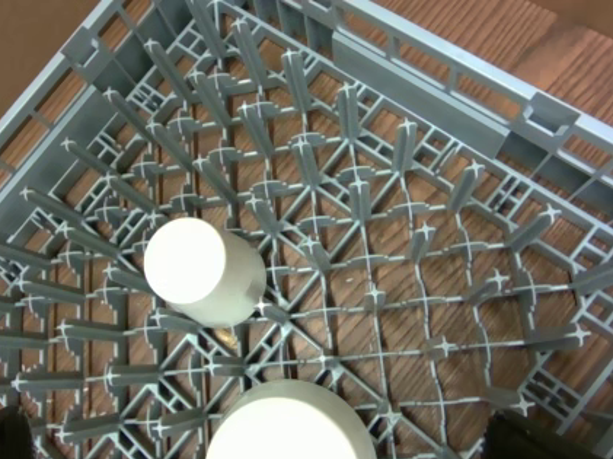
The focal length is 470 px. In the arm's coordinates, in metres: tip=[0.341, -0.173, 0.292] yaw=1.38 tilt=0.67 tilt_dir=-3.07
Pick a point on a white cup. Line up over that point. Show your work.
White cup: at (204, 264)
Going straight down, the gripper lands at: (331, 384)
Gap right in the image ≈ -0.073 m
Gap up in the image ≈ 0.077 m
Image right, in the arm's axes = (cos(yaw), sin(yaw)) = (cos(1.38), sin(1.38)) = (0.190, 0.982)
Image up, in the arm's axes = (-sin(yaw), cos(yaw)) = (-0.982, 0.190)
Move = gap right × image right + gap up × image up = -0.073 × (0.190, 0.982) + 0.077 × (-0.982, 0.190) = (-0.089, -0.057) m
Target = tip + move = (0.341, -0.173) + (-0.089, -0.057) = (0.252, -0.230) m
Length of the move = √((-0.089)² + (-0.057)²) = 0.106 m
Lined up before moving (within 0.02 m)? 0.106 ≥ 0.02, so no
